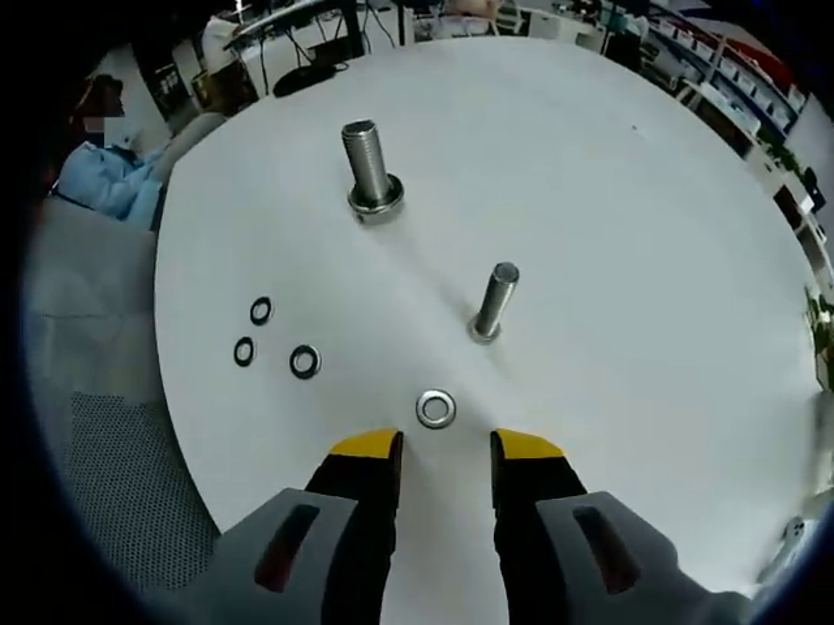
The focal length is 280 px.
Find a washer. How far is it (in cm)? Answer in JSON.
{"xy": [435, 409], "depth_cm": 12.7}
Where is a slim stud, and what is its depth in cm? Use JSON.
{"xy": [494, 302], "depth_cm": 10.2}
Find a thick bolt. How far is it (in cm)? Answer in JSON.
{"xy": [370, 168], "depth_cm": 13.5}
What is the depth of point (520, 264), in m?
0.156
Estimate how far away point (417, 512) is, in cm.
10.7
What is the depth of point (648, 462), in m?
0.108
